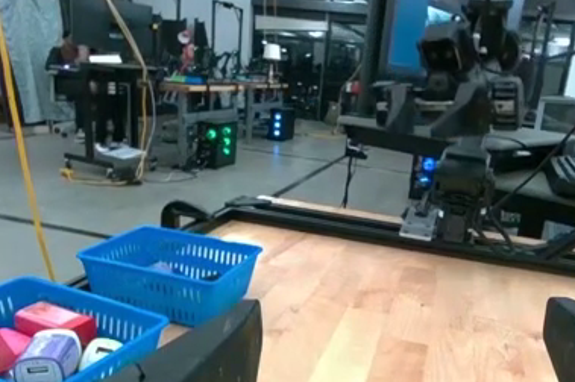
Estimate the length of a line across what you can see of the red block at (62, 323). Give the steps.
True span ≈ 5.9 cm
Opposite edges: (15, 314), (96, 331)
Span in pixels = √((96 − 15)² + (331 − 314)²) = 83 px
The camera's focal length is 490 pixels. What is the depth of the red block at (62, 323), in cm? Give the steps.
Distance = focal length × true span / span in pixels = 490 × 5.9 / 83 = 34.8 cm
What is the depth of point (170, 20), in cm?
406.6
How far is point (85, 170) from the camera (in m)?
3.92
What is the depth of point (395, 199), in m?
3.19
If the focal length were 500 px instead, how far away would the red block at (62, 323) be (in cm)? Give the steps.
Distance = focal length × true span / span in pixels = 500 × 5.9 / 83 = 35.5 cm
